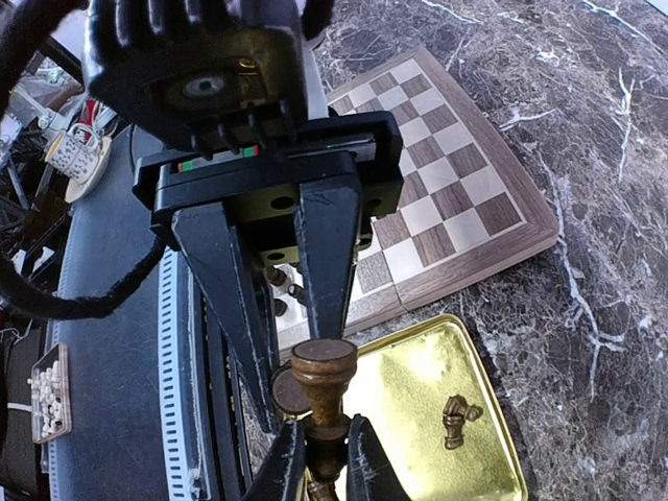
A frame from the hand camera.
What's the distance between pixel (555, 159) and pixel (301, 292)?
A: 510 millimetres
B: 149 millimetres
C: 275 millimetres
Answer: C
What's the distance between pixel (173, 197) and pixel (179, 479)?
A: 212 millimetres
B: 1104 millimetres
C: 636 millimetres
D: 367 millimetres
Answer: D
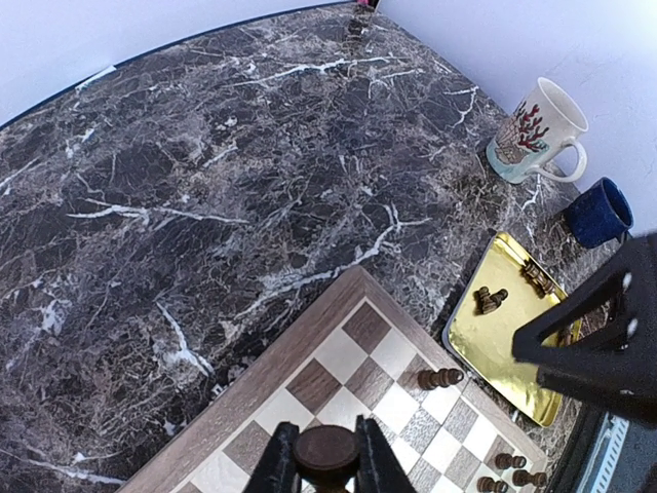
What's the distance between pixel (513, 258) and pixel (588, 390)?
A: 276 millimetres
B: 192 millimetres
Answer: A
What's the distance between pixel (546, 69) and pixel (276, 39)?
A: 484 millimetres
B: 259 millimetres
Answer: A
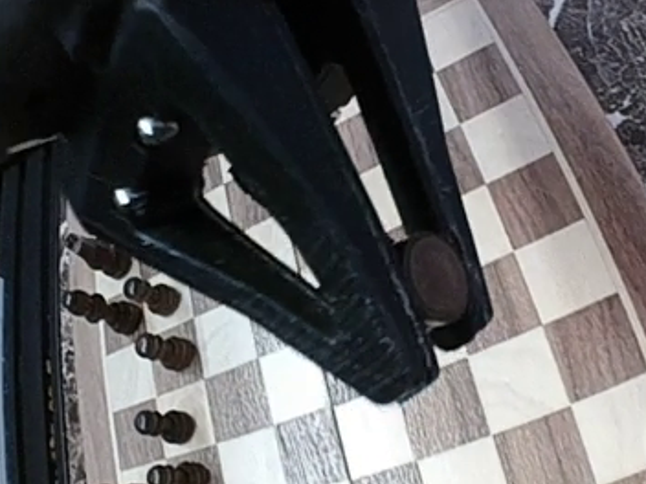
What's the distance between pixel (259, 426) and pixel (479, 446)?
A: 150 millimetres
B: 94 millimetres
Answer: B
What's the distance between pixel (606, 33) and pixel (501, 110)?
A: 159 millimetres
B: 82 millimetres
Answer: B
